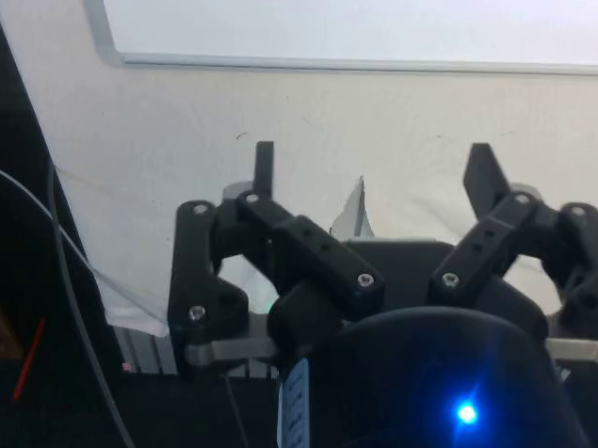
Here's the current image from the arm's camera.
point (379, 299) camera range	5.2 in
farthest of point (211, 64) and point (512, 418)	Point (211, 64)
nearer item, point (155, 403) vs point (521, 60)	Point (521, 60)
